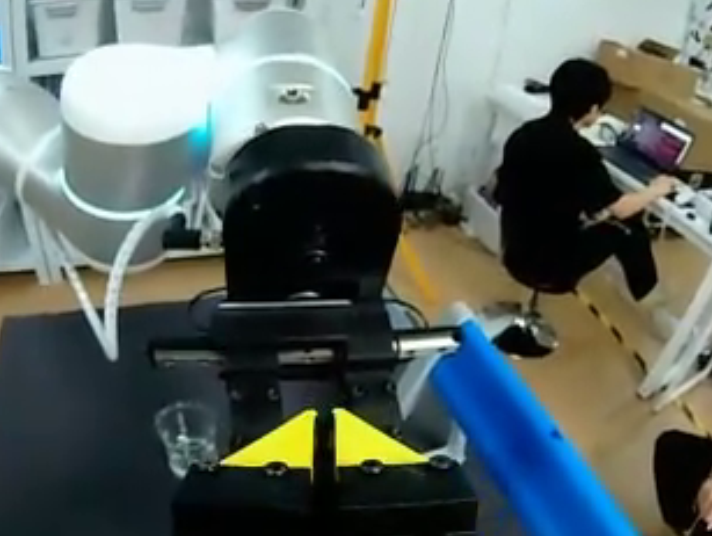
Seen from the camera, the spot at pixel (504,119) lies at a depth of eight feet.
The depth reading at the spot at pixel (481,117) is nine feet.
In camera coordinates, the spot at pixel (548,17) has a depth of eight feet.
